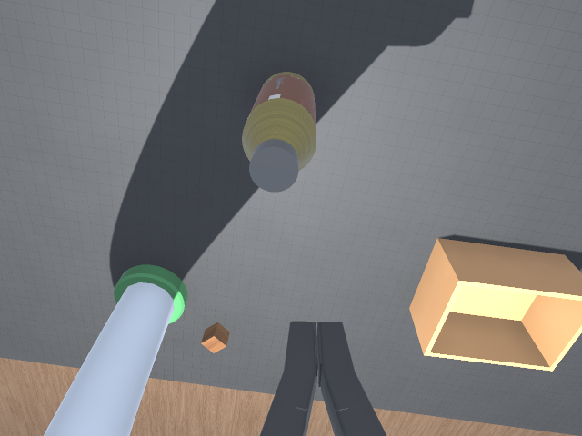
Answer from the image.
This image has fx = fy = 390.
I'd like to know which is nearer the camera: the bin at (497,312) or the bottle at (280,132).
The bottle is closer.

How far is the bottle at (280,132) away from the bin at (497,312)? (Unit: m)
0.413 metres or so.

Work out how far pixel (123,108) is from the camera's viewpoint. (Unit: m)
It's about 0.383 metres away.

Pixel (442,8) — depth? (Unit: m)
0.327 metres, roughly.

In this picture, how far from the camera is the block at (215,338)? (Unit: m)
Close to 0.514 metres.

